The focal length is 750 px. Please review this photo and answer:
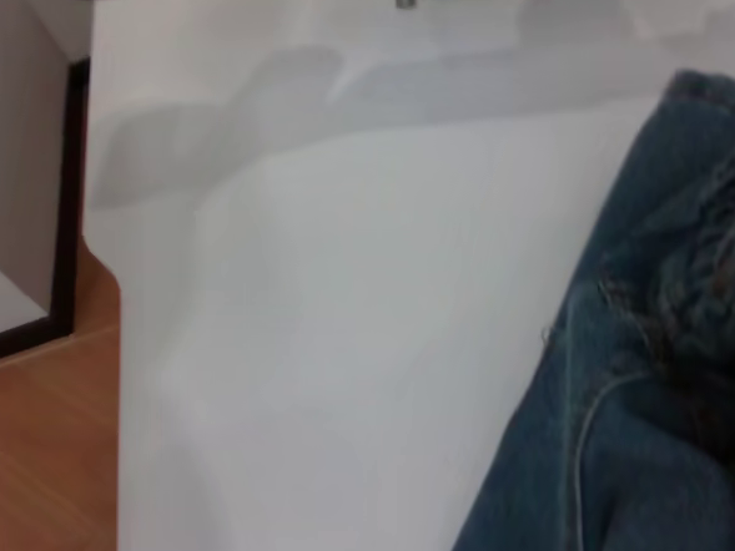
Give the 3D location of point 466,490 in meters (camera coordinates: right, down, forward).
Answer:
(0.040, 0.088, 0.310)

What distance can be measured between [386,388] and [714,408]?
0.14 metres

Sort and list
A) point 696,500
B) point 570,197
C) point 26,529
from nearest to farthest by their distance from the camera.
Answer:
point 696,500 → point 570,197 → point 26,529

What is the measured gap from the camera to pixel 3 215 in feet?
4.44

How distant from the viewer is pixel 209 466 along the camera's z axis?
0.35 m

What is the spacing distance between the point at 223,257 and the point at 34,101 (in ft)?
4.38

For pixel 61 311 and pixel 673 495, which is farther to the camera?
pixel 61 311

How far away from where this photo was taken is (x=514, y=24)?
0.47m

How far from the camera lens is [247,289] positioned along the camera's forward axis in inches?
15.85

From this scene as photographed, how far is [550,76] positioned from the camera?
43.5 centimetres

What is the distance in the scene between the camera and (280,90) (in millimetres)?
493

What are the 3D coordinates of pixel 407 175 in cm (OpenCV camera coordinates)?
(2.2, -5.6, 42.0)

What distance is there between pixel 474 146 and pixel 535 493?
0.20 metres

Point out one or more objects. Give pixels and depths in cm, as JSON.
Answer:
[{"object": "wooden floor", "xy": [34, 475], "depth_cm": 124.0}]

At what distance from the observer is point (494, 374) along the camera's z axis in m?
0.34

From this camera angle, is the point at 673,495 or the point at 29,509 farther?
the point at 29,509

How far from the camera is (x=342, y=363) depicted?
1.181 feet

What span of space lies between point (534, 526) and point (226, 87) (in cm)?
35.3
